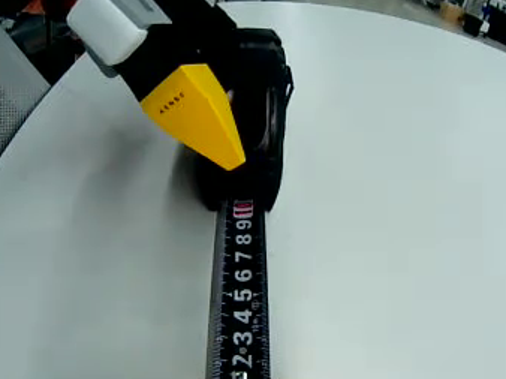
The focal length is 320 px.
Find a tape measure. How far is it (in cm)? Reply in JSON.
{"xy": [238, 351], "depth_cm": 12.0}
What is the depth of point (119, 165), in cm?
20.7
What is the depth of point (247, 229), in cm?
15.7
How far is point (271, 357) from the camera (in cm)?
13.4
